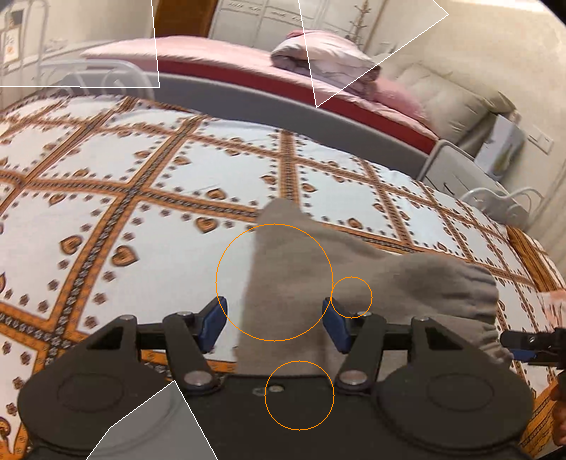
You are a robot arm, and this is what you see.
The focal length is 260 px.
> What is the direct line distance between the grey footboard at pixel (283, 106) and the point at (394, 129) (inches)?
22.3
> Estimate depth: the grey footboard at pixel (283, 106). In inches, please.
39.5
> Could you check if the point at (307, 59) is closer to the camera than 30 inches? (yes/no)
no
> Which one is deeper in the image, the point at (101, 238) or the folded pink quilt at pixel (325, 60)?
folded pink quilt at pixel (325, 60)
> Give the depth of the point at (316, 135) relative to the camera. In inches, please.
42.9
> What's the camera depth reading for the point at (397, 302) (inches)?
8.2
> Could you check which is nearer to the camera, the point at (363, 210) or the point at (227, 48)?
point at (363, 210)
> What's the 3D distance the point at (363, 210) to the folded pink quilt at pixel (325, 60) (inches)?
41.0
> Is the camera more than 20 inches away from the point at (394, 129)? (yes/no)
yes
